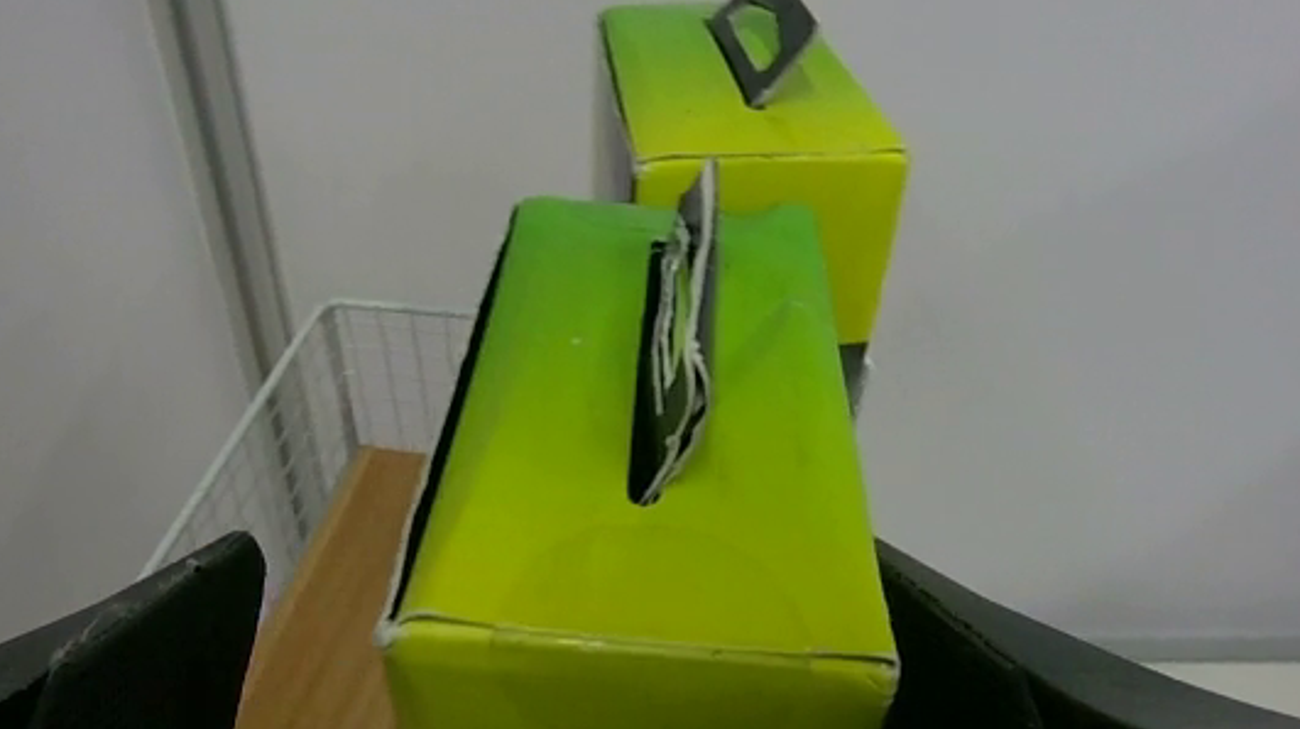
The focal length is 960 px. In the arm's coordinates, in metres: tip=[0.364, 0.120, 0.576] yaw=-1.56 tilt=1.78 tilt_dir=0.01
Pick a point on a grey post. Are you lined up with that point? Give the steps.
Grey post: at (211, 133)
Going straight down, the gripper lands at: (532, 549)
Error right in the image ~ -0.180 m
Error up in the image ~ 0.396 m
Image right, in the arm's axes = (cos(yaw), sin(yaw)) = (cos(-1.56), sin(-1.56)) = (0.011, -1.000)
Image up, in the arm's axes = (-sin(yaw), cos(yaw)) = (1.000, 0.011)
Move = error right * image right + error up * image up = -0.180 * (0.011, -1.000) + 0.396 * (1.000, 0.011) = (0.394, 0.184) m
Target = tip + move = (0.364, 0.120) + (0.394, 0.184) = (0.758, 0.304) m
Length of the move = sqrt(0.394**2 + 0.184**2) = 0.435 m
Lined up (within 0.02 m)? 0.435 >= 0.02, so no
